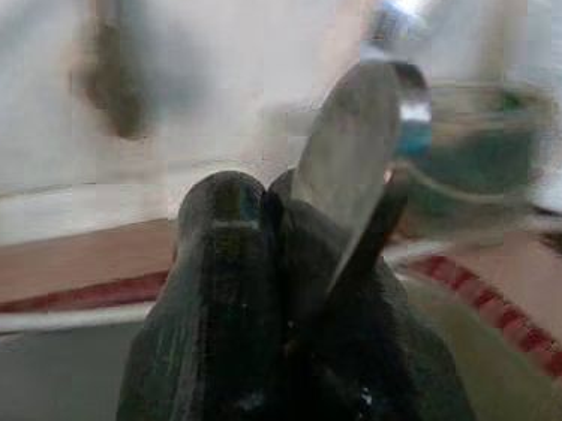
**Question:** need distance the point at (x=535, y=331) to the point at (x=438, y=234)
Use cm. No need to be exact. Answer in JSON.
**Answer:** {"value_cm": 9}

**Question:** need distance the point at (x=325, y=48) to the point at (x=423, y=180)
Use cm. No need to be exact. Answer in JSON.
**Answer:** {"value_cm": 12}

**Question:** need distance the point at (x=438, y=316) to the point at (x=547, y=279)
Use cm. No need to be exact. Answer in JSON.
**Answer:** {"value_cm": 7}

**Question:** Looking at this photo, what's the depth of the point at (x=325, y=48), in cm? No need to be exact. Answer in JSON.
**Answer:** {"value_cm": 44}

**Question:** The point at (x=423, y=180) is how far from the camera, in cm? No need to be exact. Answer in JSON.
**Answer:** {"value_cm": 41}

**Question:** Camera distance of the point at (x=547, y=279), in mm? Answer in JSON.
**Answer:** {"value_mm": 415}

